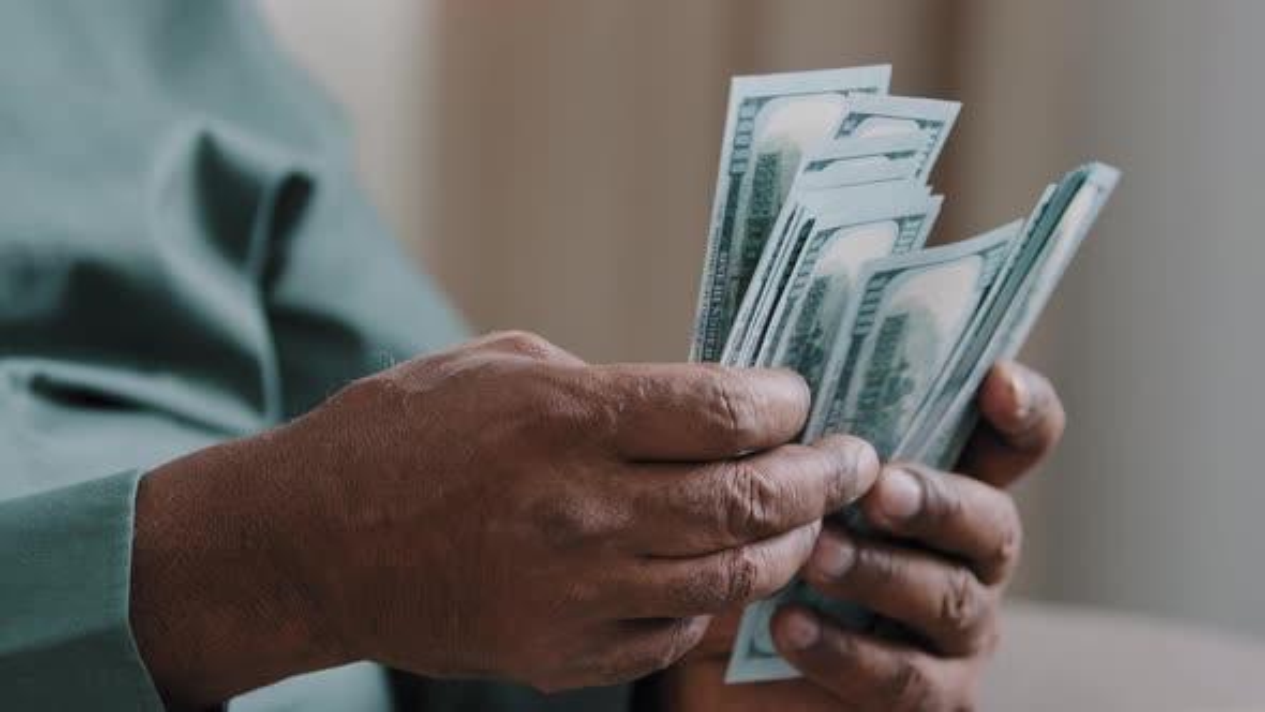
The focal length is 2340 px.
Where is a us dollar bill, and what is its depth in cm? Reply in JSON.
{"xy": [888, 374], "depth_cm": 60.4}
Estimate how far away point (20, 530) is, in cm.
54.3
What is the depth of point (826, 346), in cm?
58.9
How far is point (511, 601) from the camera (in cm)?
51.2
